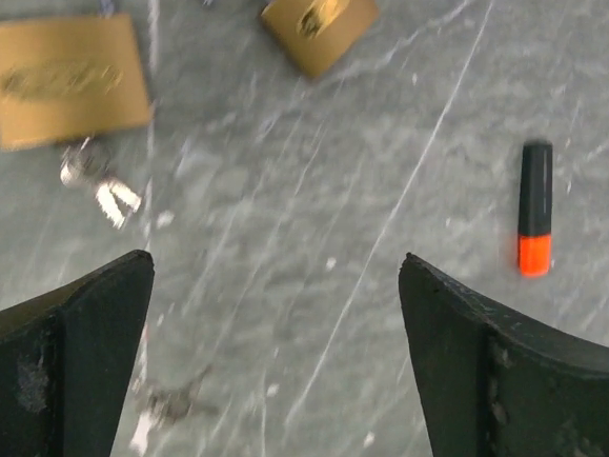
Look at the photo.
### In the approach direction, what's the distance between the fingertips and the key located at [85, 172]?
7.5 cm forward.

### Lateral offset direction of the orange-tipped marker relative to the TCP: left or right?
Hmm, right.

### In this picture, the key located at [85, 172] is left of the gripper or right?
Left, as far as I can tell.

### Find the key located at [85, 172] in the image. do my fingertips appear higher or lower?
The fingertips are lower in the image.

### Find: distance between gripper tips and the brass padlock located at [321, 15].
About 15.0 cm from the brass padlock located at [321, 15].

